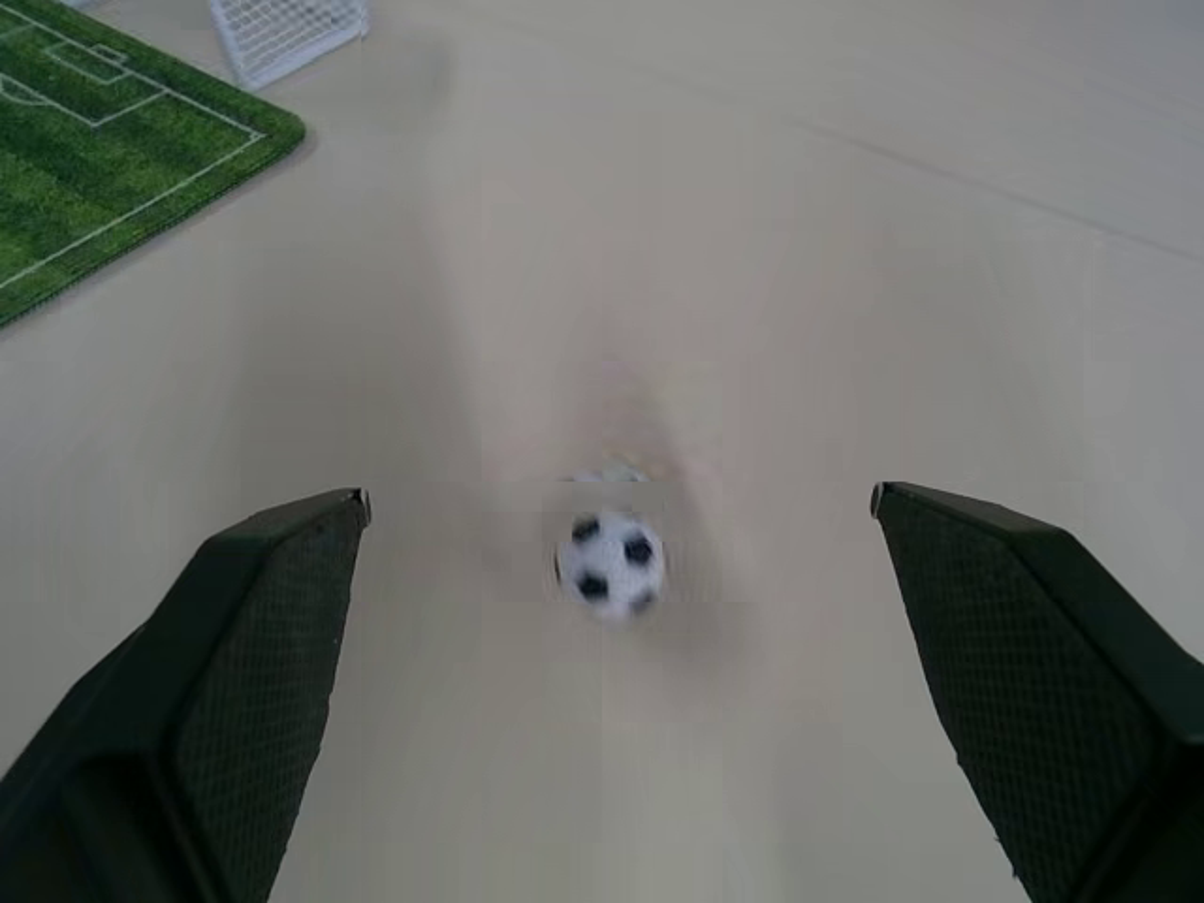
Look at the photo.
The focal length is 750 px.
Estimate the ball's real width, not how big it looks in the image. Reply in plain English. A gripper closing on the ball needs an opening of about 25 millimetres.
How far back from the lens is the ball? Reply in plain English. The camera is separated from the ball by 169 millimetres.
